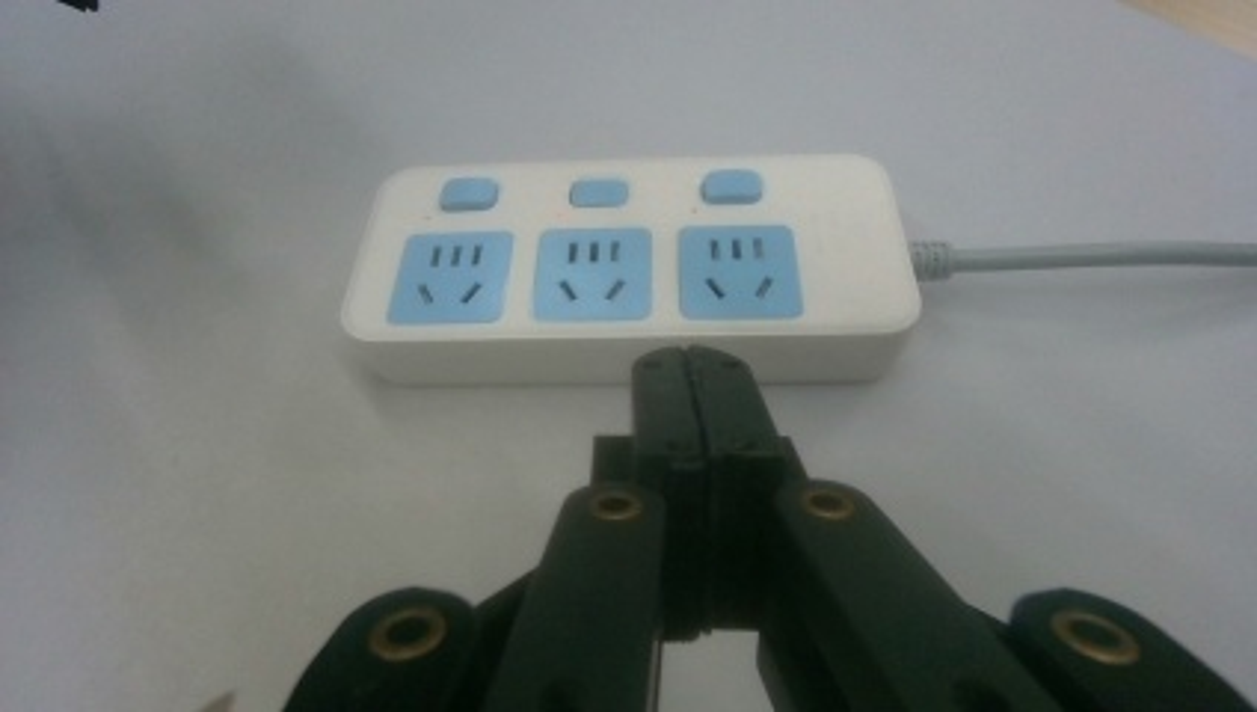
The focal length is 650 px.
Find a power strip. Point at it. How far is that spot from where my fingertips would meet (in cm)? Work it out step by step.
Where the fingertips would meet: at (678, 393), depth ≈ 11.2 cm
Power strip: at (544, 271), depth ≈ 19.0 cm
Ahead = object depth - fingertip depth = 19.0 - 11.2 = 7.8 cm
Right of the fingertips ≈ -3.3 cm
Down from the fingertips ≈ -3.1 cm
Total distance = √(ahead² + right² + down²) = √(7.8² + (-3.3)² + (-3.1)²) = 9.0 cm
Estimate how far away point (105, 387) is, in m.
0.213
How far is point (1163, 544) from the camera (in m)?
0.171
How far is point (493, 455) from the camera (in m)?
0.194
